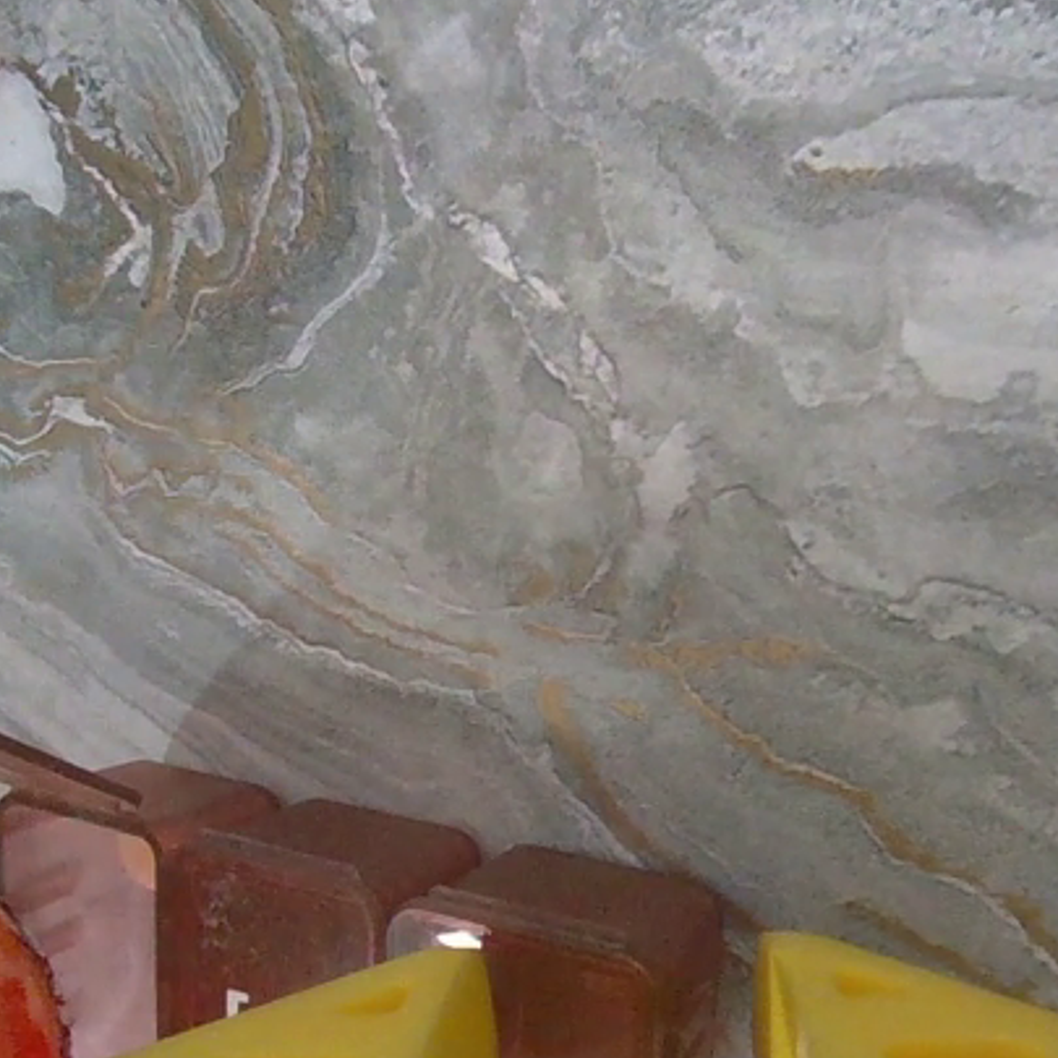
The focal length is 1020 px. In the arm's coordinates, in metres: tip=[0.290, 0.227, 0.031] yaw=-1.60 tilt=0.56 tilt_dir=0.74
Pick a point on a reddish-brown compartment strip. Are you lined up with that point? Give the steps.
Reddish-brown compartment strip: pixel (296, 918)
Going straight down, the gripper lands at: (621, 988)
Error right in the picture ≈ -0.035 m
Error up in the picture ≈ 0.003 m
Picture right, in the arm's axes = (cos(yaw), sin(yaw)) = (cos(-1.60), sin(-1.60)) = (-0.029, -1.000)
Picture up, in the arm's axes = (-sin(yaw), cos(yaw)) = (1.000, -0.029)
Move = error right × picture right + error up × picture up = -0.035 × (-0.029, -1.000) + 0.003 × (1.000, -0.029) = (0.004, 0.035) m
New position = tip + move = (0.290, 0.227) + (0.004, 0.035) = (0.294, 0.262) m
Length of the move = √(0.004² + 0.035²) = 0.035 m
Lined up (within 0.02 m)? 0.035 ≥ 0.02, so no
